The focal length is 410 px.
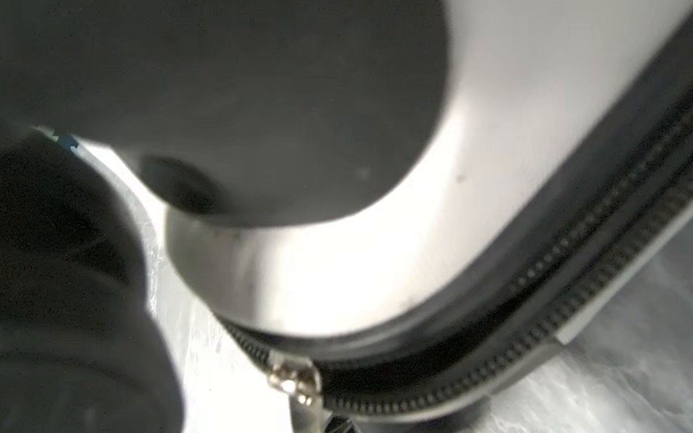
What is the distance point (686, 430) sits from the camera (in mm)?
146

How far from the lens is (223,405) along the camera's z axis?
0.876 ft

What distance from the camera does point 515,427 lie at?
17.4 cm

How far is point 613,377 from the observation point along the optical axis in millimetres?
162

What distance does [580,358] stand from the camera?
0.555 feet
